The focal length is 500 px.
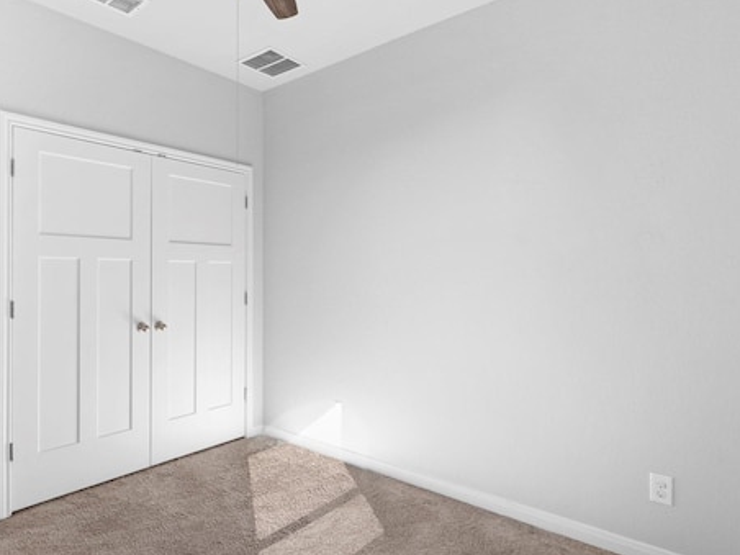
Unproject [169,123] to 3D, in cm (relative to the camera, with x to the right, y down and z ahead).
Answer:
(-126, -96, 304)

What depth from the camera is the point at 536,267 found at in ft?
7.93

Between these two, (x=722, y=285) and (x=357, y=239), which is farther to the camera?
(x=357, y=239)

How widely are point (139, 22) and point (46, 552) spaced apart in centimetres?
263

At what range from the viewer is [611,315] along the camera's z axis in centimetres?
223

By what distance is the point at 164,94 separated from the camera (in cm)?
301

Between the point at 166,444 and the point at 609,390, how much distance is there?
2468mm

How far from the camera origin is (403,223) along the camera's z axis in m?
2.86

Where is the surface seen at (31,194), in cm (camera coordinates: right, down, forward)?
(-169, -42, 239)

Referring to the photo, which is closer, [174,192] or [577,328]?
[577,328]

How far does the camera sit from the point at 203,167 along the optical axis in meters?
3.21

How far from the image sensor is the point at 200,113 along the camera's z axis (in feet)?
10.6

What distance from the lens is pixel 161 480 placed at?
109 inches

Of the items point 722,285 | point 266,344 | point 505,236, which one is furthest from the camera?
point 266,344

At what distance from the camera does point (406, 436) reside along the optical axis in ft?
9.41

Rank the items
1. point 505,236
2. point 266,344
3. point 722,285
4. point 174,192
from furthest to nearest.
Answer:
point 266,344, point 174,192, point 505,236, point 722,285

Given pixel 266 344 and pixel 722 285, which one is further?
pixel 266 344

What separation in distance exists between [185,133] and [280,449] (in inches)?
85.0

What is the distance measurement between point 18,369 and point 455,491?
229 cm

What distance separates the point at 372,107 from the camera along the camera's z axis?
299cm

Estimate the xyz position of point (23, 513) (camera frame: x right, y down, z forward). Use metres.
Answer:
(-1.69, 1.15, 2.33)

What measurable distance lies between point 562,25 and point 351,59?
126cm

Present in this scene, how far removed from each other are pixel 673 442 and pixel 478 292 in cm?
101
